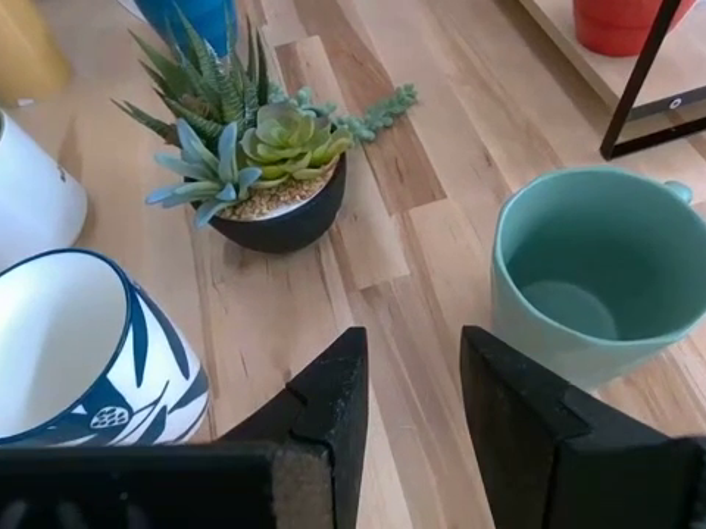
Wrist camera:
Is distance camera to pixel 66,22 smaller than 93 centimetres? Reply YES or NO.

YES.

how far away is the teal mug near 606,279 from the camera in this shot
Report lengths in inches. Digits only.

10.1

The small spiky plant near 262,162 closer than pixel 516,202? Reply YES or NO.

NO.

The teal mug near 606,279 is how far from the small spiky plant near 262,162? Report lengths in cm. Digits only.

20.2

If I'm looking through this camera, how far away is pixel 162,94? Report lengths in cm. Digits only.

29.2

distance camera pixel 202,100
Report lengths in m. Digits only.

0.269

